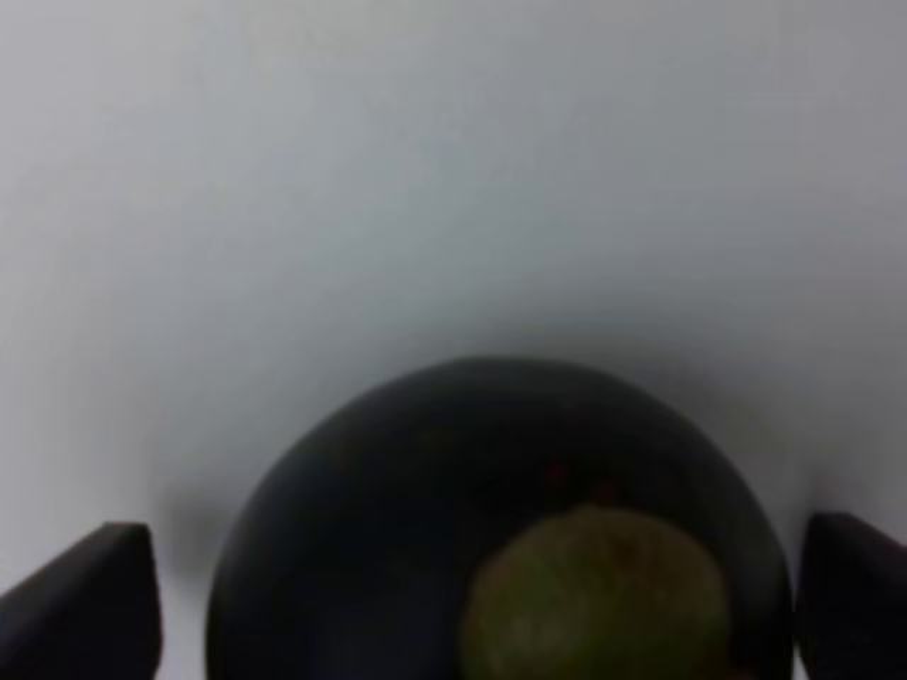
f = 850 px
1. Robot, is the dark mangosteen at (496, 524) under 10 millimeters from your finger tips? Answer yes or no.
no
